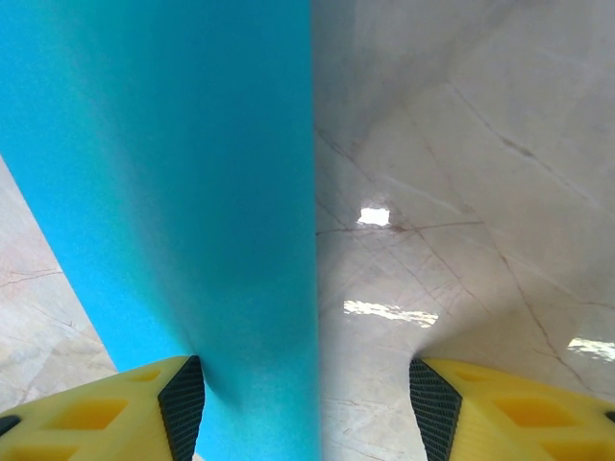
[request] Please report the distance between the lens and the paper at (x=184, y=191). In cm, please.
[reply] Looks like 7.6 centimeters.
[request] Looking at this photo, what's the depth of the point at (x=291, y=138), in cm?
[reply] Its depth is about 6.3 centimeters.
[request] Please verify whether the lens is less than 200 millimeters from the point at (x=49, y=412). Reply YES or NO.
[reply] YES
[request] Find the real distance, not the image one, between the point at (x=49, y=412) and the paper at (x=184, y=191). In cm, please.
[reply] Just about 4.6 centimeters.
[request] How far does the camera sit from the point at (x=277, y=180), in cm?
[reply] Looks like 6.8 centimeters.
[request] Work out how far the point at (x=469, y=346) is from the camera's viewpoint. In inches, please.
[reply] 3.2 inches, roughly.
